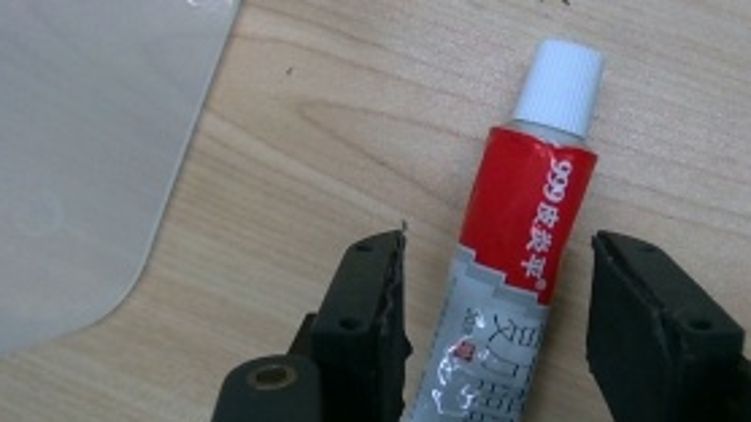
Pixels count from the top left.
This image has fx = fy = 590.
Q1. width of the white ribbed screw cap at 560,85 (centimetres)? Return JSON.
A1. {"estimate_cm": 1.4}

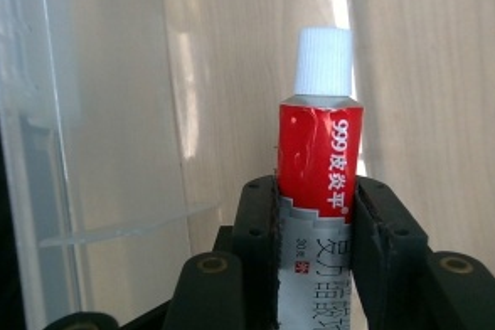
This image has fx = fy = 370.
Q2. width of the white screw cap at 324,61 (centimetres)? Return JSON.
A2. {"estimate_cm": 1.4}

